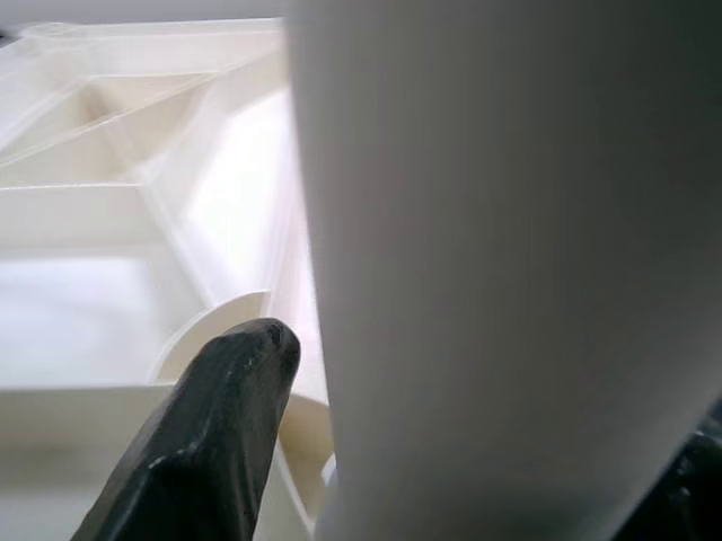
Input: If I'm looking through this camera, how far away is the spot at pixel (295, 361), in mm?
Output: 97
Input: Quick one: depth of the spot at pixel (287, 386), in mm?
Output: 93
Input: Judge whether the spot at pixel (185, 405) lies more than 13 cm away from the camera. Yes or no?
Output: no
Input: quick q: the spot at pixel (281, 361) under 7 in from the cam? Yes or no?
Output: yes
